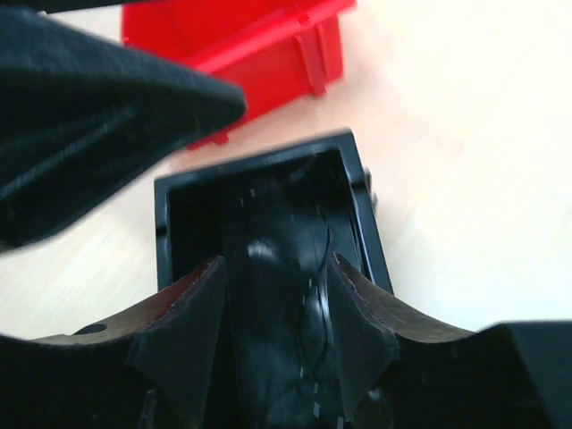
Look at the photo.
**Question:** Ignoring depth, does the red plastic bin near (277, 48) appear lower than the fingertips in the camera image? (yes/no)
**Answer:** no

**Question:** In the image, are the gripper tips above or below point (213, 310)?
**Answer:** above

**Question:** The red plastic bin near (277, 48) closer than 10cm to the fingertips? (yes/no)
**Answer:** no

